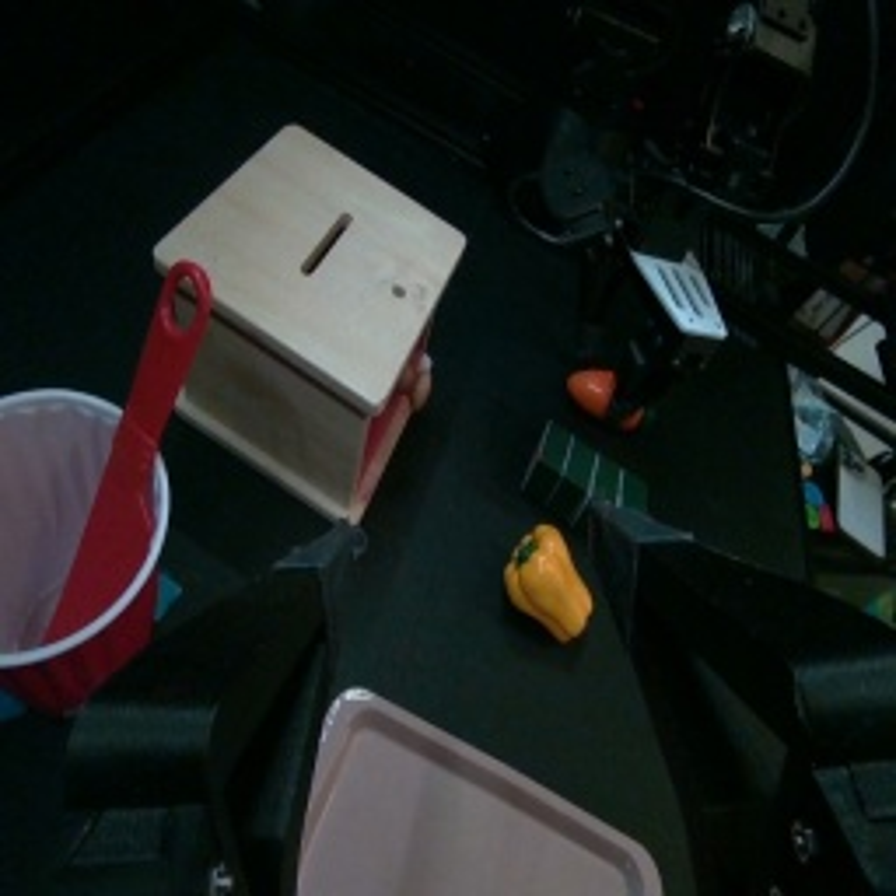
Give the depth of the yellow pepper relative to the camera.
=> 38.2 cm
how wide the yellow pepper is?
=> 4.5 cm
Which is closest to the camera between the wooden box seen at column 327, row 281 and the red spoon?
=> the red spoon
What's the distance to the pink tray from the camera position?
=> 32.8 cm
